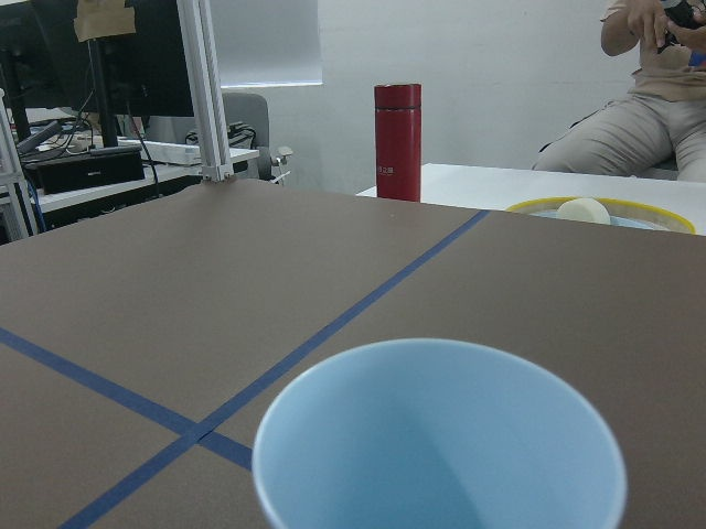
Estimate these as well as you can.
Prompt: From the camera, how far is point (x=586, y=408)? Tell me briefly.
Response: Seen from the camera, point (x=586, y=408) lies at a depth of 12.4 cm.

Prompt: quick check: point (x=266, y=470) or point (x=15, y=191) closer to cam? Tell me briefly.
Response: Weighing point (x=266, y=470) against point (x=15, y=191) for camera distance, the nearer is point (x=266, y=470).

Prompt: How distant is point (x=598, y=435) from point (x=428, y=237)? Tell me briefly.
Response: Measured in 3D, the distance from point (x=428, y=237) to point (x=598, y=435) is 36.9 cm.

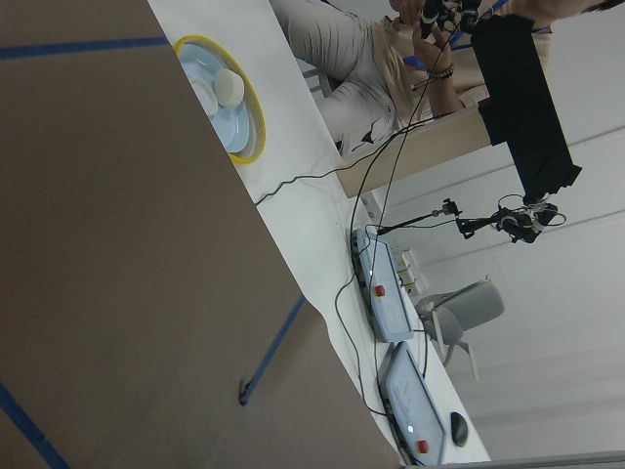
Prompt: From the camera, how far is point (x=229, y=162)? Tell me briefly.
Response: Seen from the camera, point (x=229, y=162) lies at a depth of 63.0 cm.

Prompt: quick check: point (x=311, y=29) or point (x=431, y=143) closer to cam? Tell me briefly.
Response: Weighing point (x=311, y=29) against point (x=431, y=143) for camera distance, the nearer is point (x=431, y=143).

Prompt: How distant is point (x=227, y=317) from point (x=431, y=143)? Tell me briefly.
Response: Measured in 3D, the distance from point (x=431, y=143) to point (x=227, y=317) is 80.1 cm.

